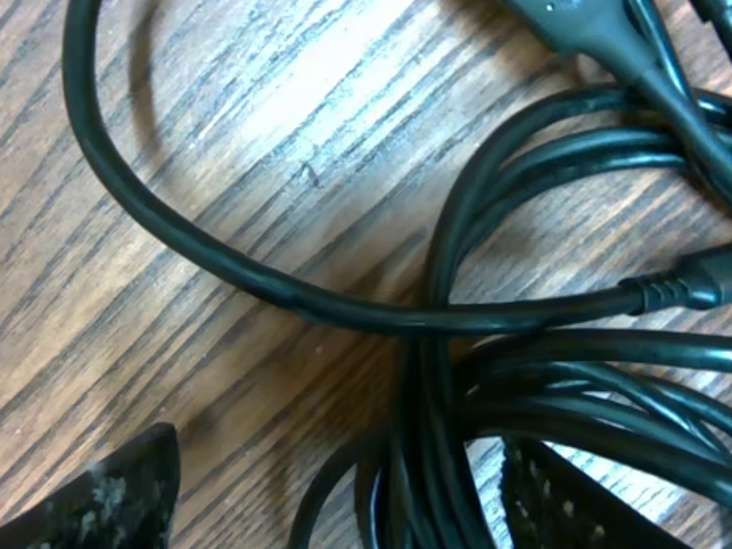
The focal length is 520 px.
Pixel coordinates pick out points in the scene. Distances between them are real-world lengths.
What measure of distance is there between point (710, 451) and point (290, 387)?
3.38 inches

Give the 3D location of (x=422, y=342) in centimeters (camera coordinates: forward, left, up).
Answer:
(9.9, -1.1, -1.3)

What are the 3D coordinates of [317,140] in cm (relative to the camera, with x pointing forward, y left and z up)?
(10.4, 1.0, 2.7)

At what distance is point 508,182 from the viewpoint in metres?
0.101

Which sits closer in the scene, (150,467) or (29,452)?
(150,467)

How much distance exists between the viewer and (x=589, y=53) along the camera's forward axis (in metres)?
0.094

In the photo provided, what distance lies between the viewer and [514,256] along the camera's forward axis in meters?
0.106

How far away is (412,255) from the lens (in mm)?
106

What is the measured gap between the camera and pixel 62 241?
0.350 feet

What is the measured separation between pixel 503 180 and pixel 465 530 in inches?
2.64

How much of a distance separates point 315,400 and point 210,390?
2.3cm

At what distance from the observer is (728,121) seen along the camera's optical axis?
0.101 metres

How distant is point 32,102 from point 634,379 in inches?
5.28

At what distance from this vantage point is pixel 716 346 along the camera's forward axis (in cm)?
9.2

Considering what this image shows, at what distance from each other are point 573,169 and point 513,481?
0.196ft

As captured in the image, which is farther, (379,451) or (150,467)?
(379,451)

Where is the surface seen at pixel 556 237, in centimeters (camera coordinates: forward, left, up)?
(10.6, -3.8, 0.7)

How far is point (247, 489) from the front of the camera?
0.113 meters

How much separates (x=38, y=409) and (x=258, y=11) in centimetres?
9.7

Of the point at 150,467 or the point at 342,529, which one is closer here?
the point at 150,467

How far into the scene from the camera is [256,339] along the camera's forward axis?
109mm
